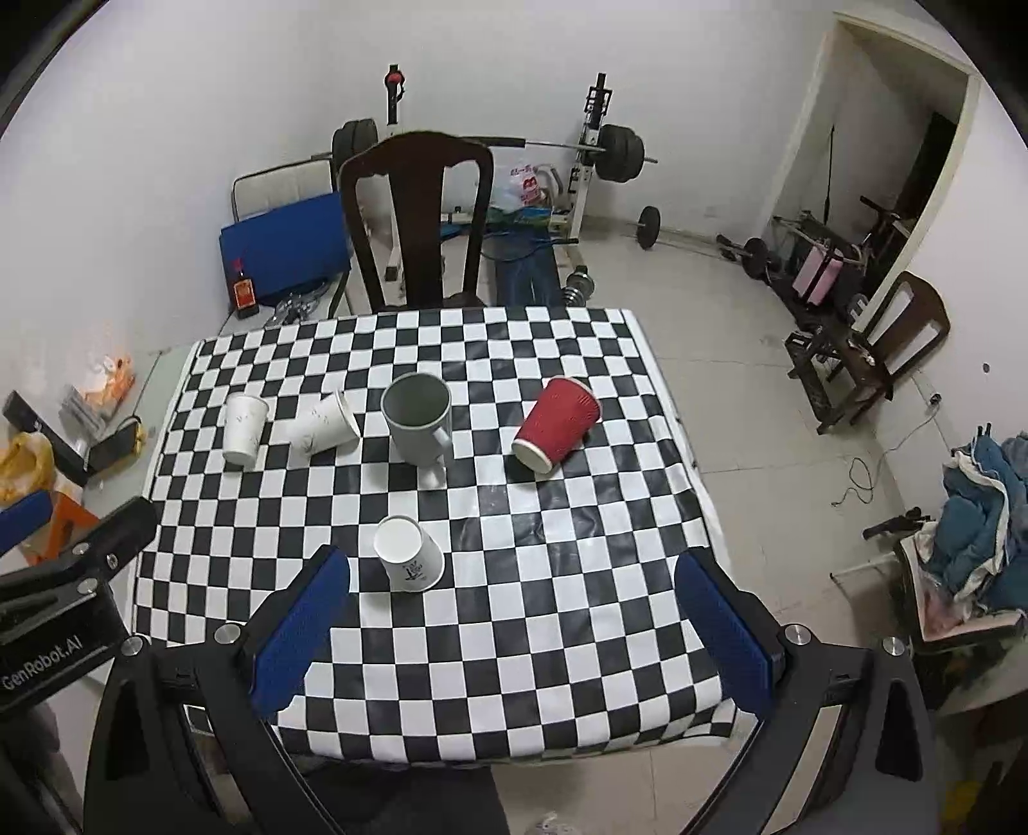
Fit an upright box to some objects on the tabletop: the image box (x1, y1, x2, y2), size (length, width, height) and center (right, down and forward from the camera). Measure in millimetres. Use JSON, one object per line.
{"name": "white paper cup", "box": [373, 515, 445, 592], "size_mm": [69, 67, 90], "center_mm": [-115, 156, 409]}
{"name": "white paper cup", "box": [222, 392, 269, 467], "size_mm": [88, 63, 70], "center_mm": [-394, 18, 490]}
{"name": "white paper cup", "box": [289, 391, 360, 457], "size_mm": [97, 53, 70], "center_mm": [-261, 18, 503]}
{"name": "red paper cup", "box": [512, 377, 600, 474], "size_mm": [118, 76, 82], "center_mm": [51, 21, 526]}
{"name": "gray mug", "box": [381, 372, 452, 466], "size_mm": [102, 84, 100], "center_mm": [-123, 12, 503]}

